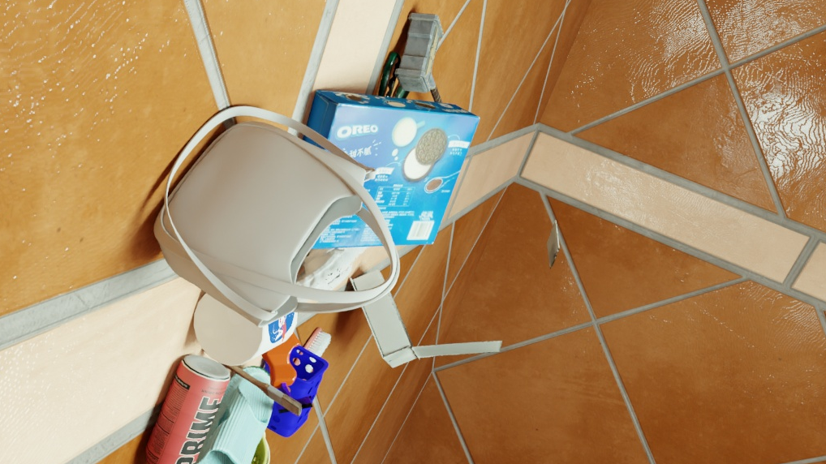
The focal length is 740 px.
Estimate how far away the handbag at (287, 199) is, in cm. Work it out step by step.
Edges: (153, 230), (389, 231)
True size parallel to the image plane ≈ 22.1 cm
Size in the image = sqrt((389 - 153)^2 + (231 - 230)^2) = 236 px
Depth = focal length * true size / size in the image = 740 * 22.1 / 236 = 69.3 cm
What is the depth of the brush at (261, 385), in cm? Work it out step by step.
Edges: (224, 364), (301, 412)
True size parallel to the image plane ≈ 11.0 cm
Size in the image = sqrt((301 - 224)^2 + (412 - 364)^2) = 91 px
Depth = focal length * true size / size in the image = 740 * 11.0 / 91 = 89.5 cm
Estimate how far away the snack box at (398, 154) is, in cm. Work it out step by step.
Edges: (306, 124), (478, 124)
True size parallel to the image plane ≈ 22.4 cm
Size in the image = 478 - 306 = 172 px
Depth = focal length * true size / size in the image = 740 * 22.4 / 172 = 96.4 cm
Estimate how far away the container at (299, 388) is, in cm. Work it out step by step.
Edges: (311, 352), (279, 435)
True size parallel to the image plane ≈ 14.2 cm
Size in the image = sqrt((311 - 279)^2 + (435 - 352)^2) = 89 px
Depth = focal length * true size / size in the image = 740 * 14.2 / 89 = 118.1 cm
